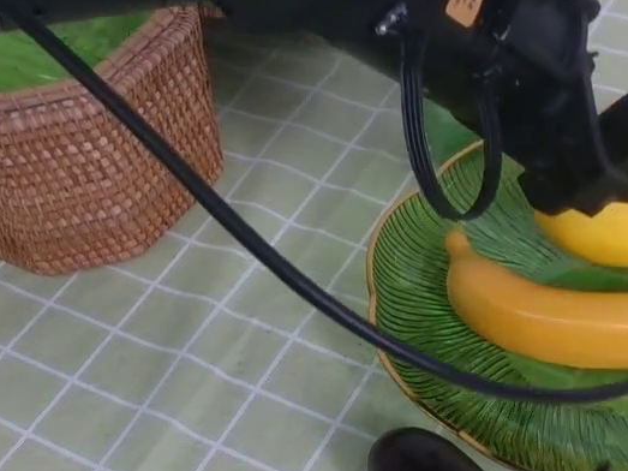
Operator: Pixel (543,356) is how far from pixel (121,55)? Give it in centimeters.
Robot: 27.1 centimeters
Operator: I'd like the distance from the camera to pixel (286,143). Give it in centimeters.
Robot: 72.8 centimeters
Operator: How far from pixel (59,160) is pixel (286,143)? Give it in centimeters.
Robot: 18.9 centimeters
Operator: How far does pixel (298,87) lie from the point of view of this shot? Give it in centimeters.
Robot: 77.1 centimeters
Operator: Camera-to-pixel (514,285) range? Give it in centimeters.
Robot: 54.8 centimeters
Operator: Is the separation between pixel (121,55) and the camera under 90 centimeters?
Robot: yes
Operator: Check whether the distance from the camera to pixel (59,160) exceeds 90 centimeters.
Robot: no
